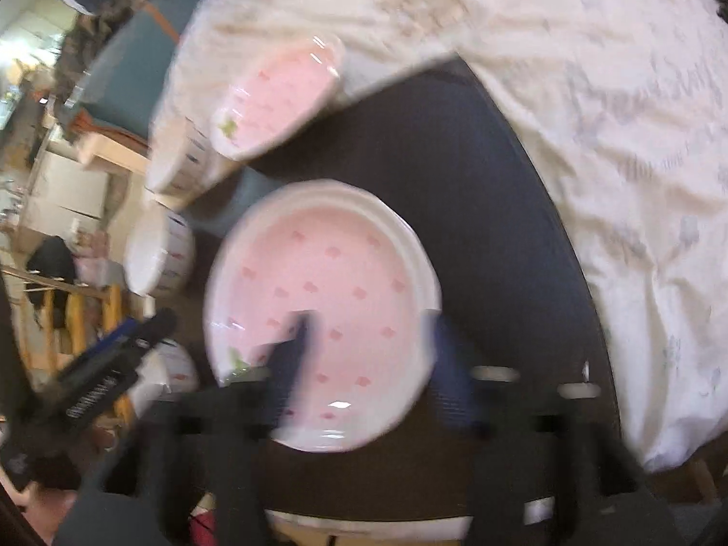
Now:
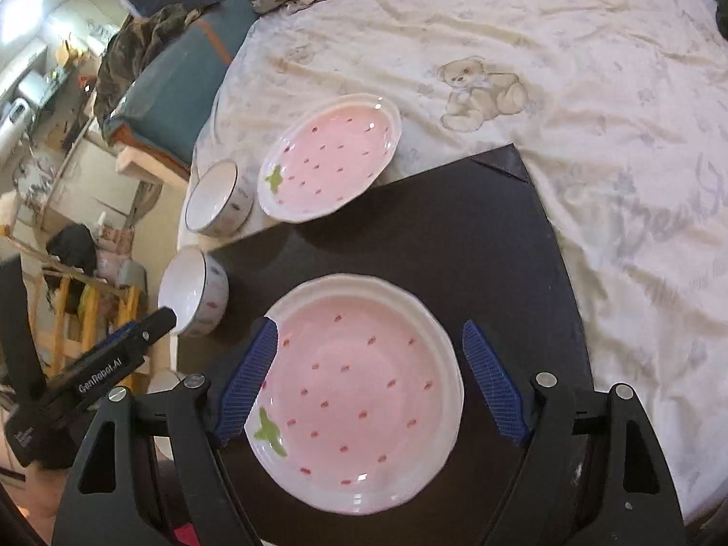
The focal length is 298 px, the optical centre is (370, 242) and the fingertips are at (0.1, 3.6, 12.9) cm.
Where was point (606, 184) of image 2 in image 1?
[555, 73]
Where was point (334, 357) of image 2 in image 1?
[297, 277]
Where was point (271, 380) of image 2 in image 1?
[238, 317]
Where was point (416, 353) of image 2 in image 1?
[381, 253]
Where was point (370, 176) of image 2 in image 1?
[319, 102]
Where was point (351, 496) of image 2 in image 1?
[336, 431]
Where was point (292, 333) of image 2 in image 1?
[253, 263]
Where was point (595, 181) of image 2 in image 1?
[544, 73]
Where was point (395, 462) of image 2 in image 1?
[376, 383]
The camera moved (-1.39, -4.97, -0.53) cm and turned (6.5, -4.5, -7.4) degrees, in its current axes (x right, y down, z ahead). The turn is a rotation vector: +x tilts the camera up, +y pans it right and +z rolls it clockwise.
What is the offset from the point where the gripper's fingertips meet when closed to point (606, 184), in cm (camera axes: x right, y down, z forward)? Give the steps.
Same point in image 1: (555, 73)
Lens distortion: too large to triangulate
Depth ≈ 19.2 cm
Right of the camera ≈ 20.3 cm
Down from the camera ≈ -5.0 cm
Offset = (right, down, depth) - fingertips = (20.3, -5.0, 19.2) - (0.1, 3.6, 12.9) = (20.2, -8.6, 6.3) cm
Would the fingertips close on that exact spot? no
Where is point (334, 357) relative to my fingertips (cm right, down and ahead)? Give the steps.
Same point in image 1: (297, 277)
Lens distortion: too large to triangulate
Depth ≈ 24.6 cm
Right of the camera ≈ -3.1 cm
Down from the camera ≈ 10.0 cm
Offset = (right, down, depth) - fingertips = (-3.1, 10.0, 24.6) - (0.1, 3.6, 12.9) = (-3.2, 6.4, 11.7) cm
Would the fingertips close on that exact spot? no
